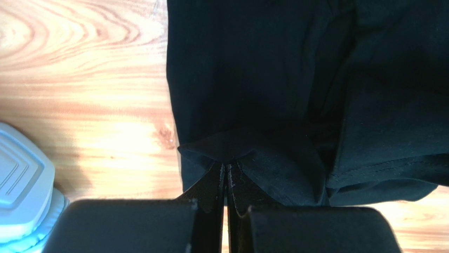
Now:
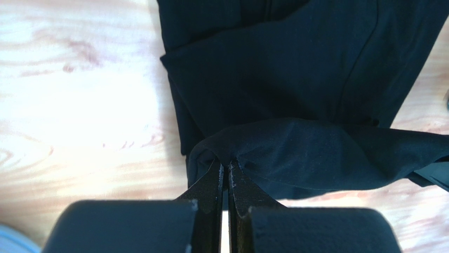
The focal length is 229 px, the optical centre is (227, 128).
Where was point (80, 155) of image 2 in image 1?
[71, 45]
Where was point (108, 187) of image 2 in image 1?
[114, 98]
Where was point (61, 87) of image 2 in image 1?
out of view
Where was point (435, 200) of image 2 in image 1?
out of view
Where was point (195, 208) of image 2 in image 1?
on the gripper
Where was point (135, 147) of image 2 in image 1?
[143, 42]
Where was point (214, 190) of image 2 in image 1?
on the gripper
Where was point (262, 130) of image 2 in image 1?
moved
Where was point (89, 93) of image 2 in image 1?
out of view
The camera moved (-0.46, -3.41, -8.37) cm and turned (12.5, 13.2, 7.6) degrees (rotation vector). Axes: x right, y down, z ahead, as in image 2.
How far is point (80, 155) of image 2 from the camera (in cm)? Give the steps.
In image 1: (71, 45)
Lens distortion: small
Corrected for the turn = (71, 45) rotated by (-12.5, -13.2, -7.6) degrees = (-20, 115)
Shift in x = -20 - 80 = -100 px
Pixels from centre = -20 - 227 = -247 px
Depth = (focal length * move right - pixels from centre * move ahead) / shift = (229 * (-0.46) - (-247) * (-8.37)) / (-100) = (-105.34 - 2067.39) / (-100) = -2172.73 / (-100) = 21.7 cm
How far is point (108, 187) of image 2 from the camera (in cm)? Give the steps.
In image 1: (114, 98)
Lens distortion: small
Corrected for the turn = (114, 98) rotated by (-12.5, -13.2, -7.6) degrees = (38, 169)
Shift in x = 38 - 108 = -70 px
Pixels from centre = 38 - 227 = -189 px
Depth = (focal length * move right - pixels from centre * move ahead) / shift = (229 * (-0.46) - (-189) * (-8.37)) / (-70) = (-105.34 - 1581.93) / (-70) = -1687.27 / (-70) = 24.1 cm
